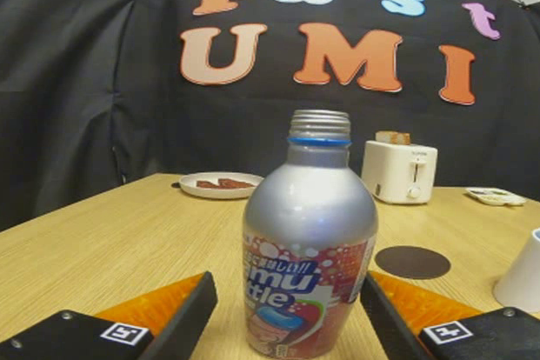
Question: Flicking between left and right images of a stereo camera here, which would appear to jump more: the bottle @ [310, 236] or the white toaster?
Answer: the bottle

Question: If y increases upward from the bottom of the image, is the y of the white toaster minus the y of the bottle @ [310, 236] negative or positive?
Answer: positive

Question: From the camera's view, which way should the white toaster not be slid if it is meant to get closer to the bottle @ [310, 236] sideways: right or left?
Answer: right

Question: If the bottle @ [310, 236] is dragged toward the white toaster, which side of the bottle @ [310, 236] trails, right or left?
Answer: left

